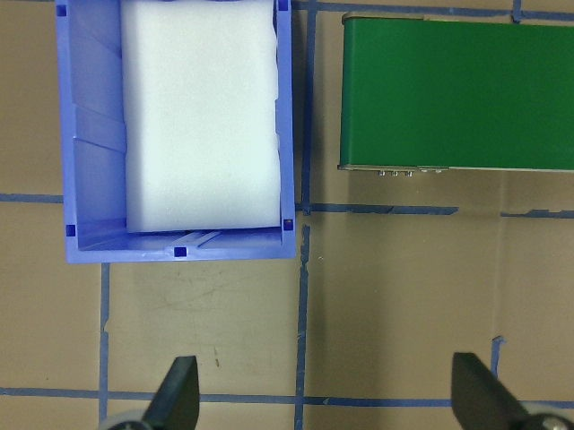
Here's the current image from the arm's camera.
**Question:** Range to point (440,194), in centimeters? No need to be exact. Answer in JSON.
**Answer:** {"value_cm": 50}

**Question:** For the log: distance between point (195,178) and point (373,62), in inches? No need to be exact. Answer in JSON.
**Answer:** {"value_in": 9}

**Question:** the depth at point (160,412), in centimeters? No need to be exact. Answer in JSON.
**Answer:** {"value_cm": 11}

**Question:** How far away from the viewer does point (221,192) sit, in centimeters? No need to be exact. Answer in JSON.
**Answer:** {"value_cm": 47}

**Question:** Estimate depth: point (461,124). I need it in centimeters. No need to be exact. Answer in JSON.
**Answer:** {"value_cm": 42}

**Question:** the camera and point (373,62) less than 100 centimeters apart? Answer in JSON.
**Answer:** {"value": true}

